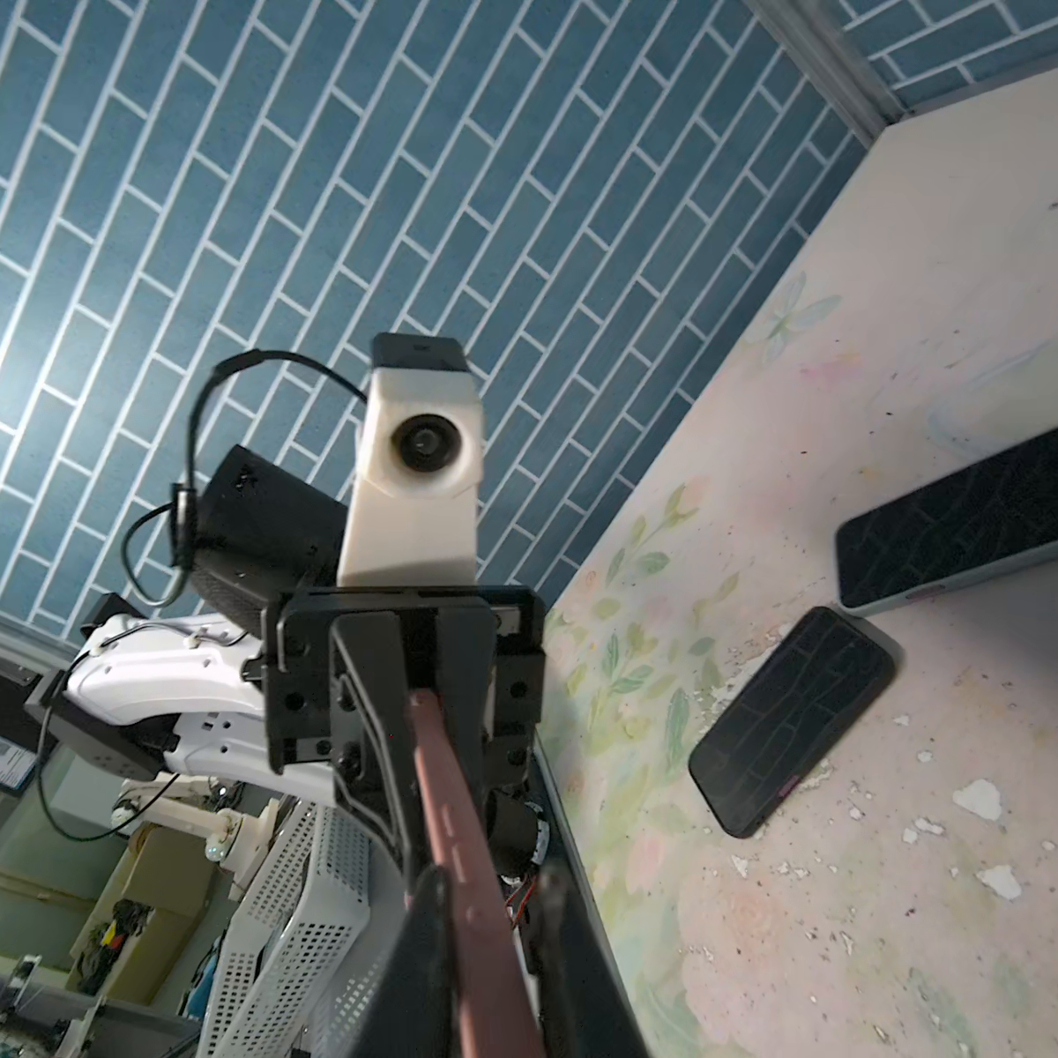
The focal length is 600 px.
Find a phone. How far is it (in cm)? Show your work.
Position in the image: (828, 670)
Opposite edges: (708, 804), (861, 632)
Size in the image = √((861 - 708)² + (804 - 632)²) = 230 px
Actual size ≈ 15.0 cm
Distance from the camera = focal length · actual size / size in the image = 600 · 15.0 / 230 = 39.1 cm
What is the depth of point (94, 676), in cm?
37.6
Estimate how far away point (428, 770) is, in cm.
13.3
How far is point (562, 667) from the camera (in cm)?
68.5
